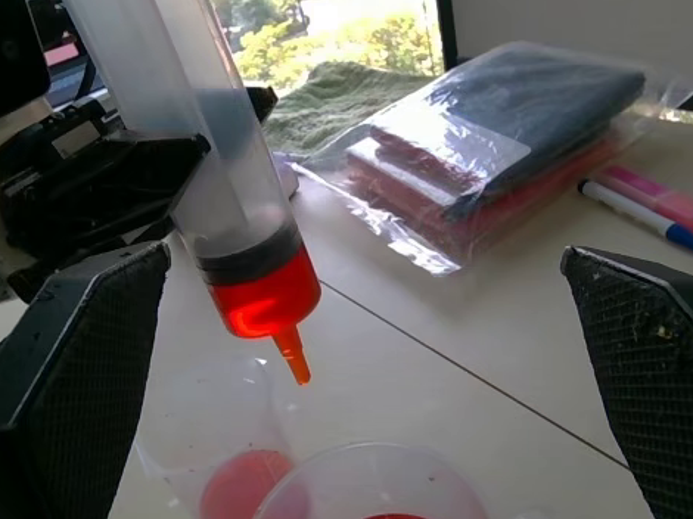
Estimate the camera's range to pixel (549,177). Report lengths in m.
0.532 meters
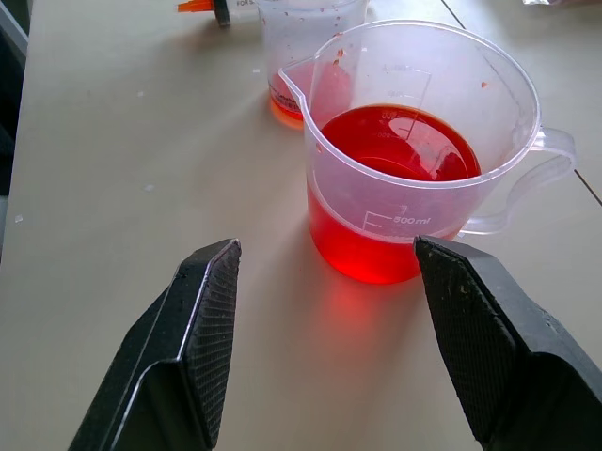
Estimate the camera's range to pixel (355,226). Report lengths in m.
0.164 meters
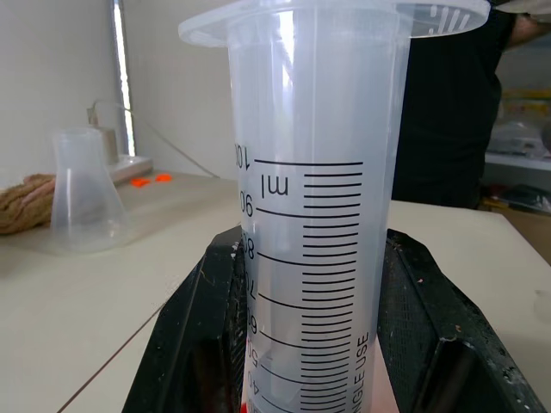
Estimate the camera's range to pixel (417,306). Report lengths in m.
0.063 meters
